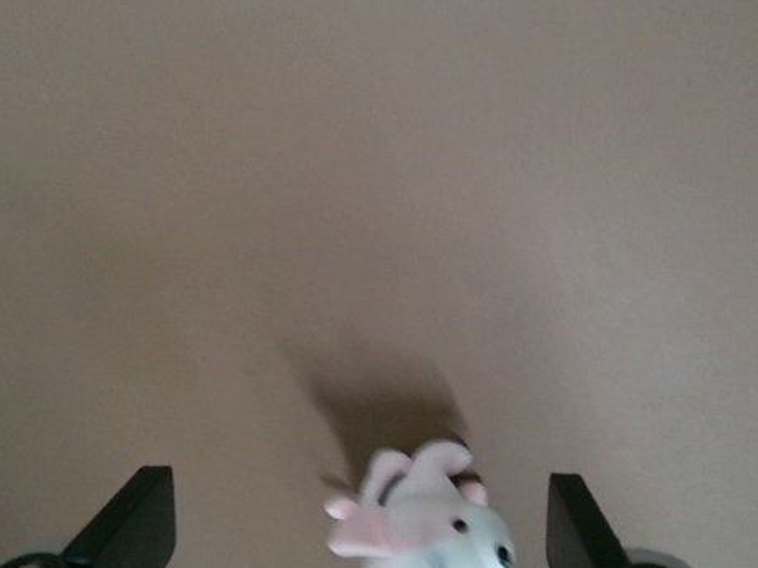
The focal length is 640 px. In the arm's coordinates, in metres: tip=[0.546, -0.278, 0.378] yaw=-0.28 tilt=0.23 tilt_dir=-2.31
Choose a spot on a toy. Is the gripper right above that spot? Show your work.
Toy: pixel (431, 542)
Where the gripper would land: (432, 223)
Offset right in the picture ≈ 0.003 m
Offset up in the picture ≈ -0.227 m
Picture right, in the arm's axes = (cos(yaw), sin(yaw)) = (cos(-0.28), sin(-0.28)) = (0.961, -0.276)
Picture up, in the arm's axes = (-sin(yaw), cos(yaw)) = (0.276, 0.961)
Move = offset right × picture right + offset up × picture up = 0.003 × (0.961, -0.276) + (-0.227) × (0.276, 0.961) = (-0.060, -0.219) m
Target = tip + move = (0.546, -0.278) + (-0.060, -0.219) = (0.486, -0.497) m
Distance to move = √((-0.060)² + (-0.219)²) = 0.227 m
Lined up (within 0.02 m)? 0.227 ≥ 0.02, so no
